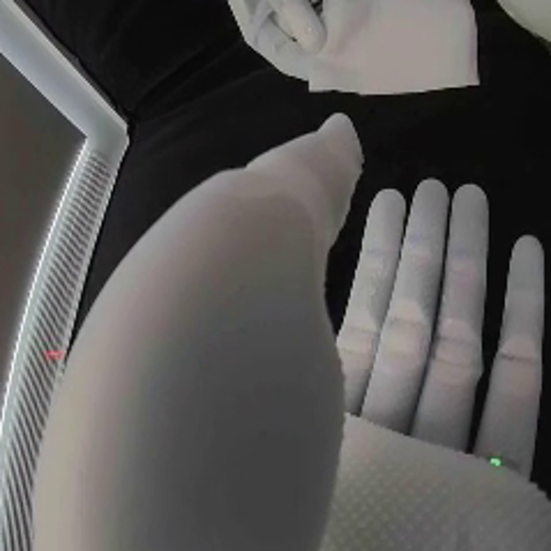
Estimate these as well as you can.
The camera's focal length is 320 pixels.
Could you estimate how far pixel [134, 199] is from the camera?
About 48.6 inches from the camera.
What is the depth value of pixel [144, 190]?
47.8 inches or so.
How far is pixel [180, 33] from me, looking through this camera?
Close to 42.6 inches.
